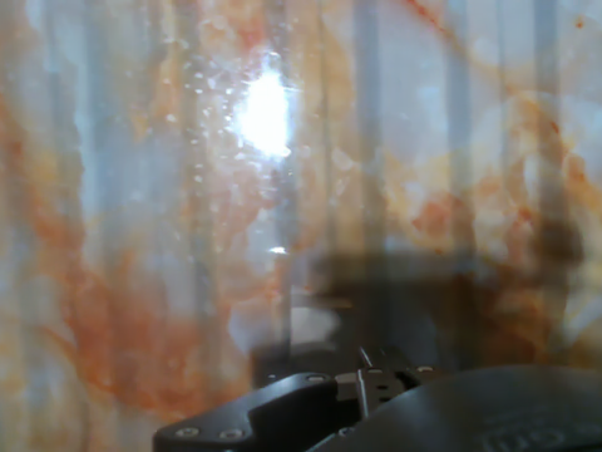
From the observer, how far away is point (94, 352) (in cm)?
29.4

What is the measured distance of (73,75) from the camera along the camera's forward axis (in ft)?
0.93

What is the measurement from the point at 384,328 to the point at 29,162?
0.661ft

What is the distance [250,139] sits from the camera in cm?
28.9

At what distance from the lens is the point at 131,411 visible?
0.971 feet

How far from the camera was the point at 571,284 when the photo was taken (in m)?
0.30

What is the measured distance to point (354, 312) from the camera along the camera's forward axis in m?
0.30

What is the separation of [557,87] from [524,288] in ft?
0.34

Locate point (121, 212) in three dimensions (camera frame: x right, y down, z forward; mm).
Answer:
(-93, -7, 290)

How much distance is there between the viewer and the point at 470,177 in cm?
29.4

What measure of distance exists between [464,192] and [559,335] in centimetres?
9.0

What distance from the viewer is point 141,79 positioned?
286 millimetres

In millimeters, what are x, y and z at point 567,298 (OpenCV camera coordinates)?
(138, 37, 300)

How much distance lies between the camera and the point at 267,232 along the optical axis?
0.960 feet

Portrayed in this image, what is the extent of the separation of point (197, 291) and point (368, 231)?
94 mm

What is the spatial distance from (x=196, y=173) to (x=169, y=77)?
50mm

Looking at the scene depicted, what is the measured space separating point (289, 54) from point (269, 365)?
16.0 cm

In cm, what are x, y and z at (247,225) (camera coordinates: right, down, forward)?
(-2.8, 0.0, 29.2)
